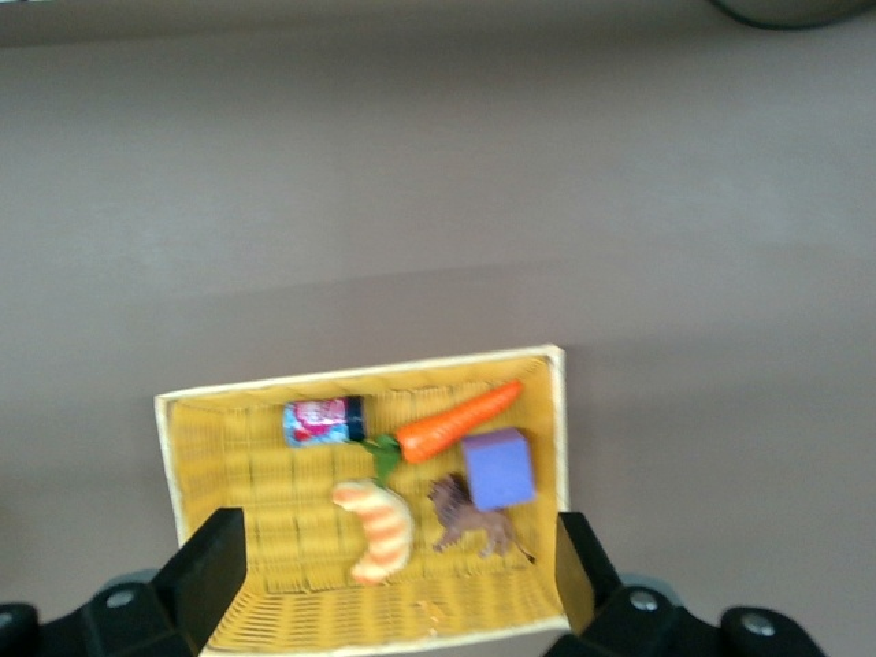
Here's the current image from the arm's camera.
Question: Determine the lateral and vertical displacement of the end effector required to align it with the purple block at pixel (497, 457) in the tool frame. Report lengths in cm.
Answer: 6.9 to the right, 10.7 down

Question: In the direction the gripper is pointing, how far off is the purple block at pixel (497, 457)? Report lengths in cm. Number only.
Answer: 34.7

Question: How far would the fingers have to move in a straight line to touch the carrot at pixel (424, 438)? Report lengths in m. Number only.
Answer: 0.378

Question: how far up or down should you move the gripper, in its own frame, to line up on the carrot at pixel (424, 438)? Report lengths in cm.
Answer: 9.3 down

